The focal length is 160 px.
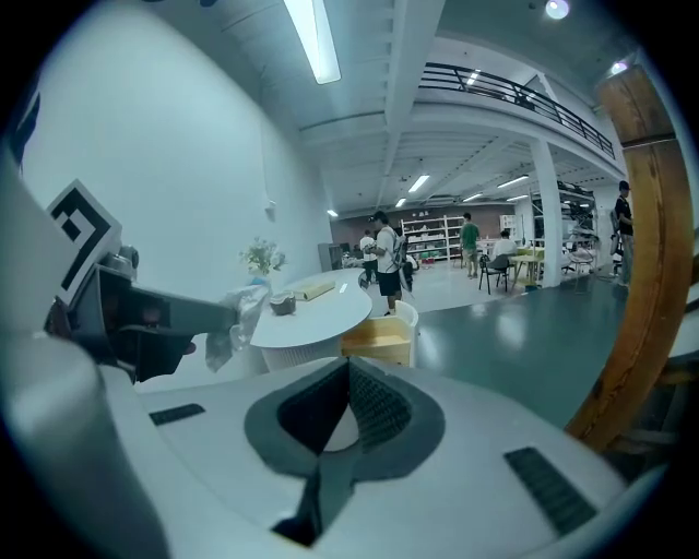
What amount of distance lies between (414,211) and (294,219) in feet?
15.73

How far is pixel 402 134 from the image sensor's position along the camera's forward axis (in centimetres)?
203.5

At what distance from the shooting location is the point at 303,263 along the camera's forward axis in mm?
1507

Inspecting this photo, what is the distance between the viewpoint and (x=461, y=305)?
2.38 m

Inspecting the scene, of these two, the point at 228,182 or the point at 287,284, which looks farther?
the point at 287,284

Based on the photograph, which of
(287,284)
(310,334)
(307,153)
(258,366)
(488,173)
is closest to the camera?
(310,334)

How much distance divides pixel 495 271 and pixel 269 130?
3.91 m

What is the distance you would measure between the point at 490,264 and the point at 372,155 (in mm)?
3002

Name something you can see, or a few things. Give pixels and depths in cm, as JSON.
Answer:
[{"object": "drawer", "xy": [377, 335], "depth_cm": 75.3}, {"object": "counter", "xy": [319, 310], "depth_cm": 58.4}]

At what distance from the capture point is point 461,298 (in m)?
2.61

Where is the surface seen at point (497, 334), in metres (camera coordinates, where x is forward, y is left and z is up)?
(1.197, -1.393, -0.547)

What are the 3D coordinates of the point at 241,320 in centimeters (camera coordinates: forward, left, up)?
(13.9, 10.3, -4.2)

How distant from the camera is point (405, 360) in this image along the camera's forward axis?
55.7 cm

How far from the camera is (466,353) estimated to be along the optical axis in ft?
3.64

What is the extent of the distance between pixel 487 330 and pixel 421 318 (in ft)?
2.42

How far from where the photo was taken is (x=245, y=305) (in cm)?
14.6

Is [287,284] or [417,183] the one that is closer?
[287,284]

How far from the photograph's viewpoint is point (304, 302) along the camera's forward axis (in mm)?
691
